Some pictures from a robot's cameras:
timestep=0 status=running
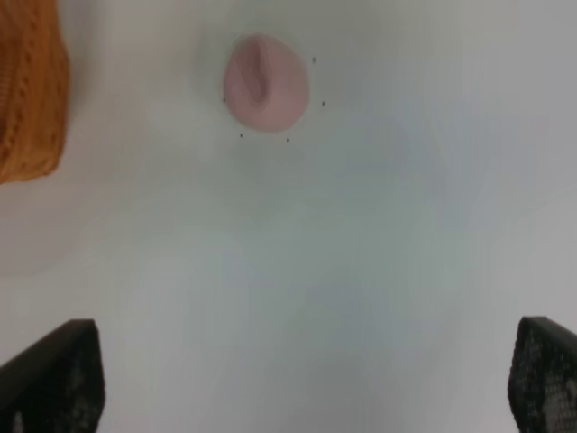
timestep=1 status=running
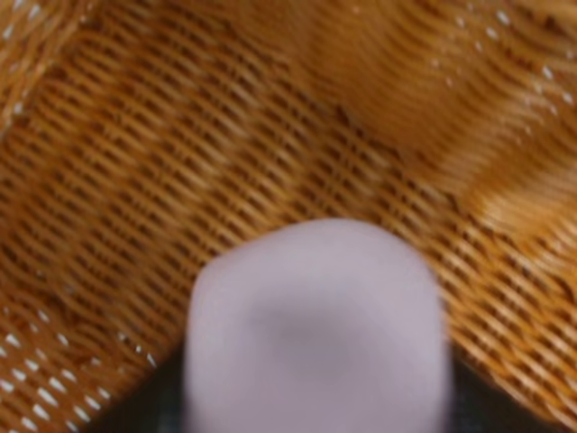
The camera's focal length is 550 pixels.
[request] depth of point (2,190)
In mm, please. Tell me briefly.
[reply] Roughly 191 mm.
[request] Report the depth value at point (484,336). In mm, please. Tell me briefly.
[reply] Maybe 190 mm.
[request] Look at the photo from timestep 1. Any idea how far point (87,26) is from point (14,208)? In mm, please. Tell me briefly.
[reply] approx 67 mm
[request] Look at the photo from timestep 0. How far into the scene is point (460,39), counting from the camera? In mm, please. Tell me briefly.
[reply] Roughly 412 mm from the viewpoint.
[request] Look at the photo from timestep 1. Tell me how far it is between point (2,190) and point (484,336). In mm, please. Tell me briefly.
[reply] Best guess: 173 mm.
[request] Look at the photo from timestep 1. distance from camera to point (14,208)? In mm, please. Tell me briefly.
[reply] Roughly 192 mm from the viewpoint.
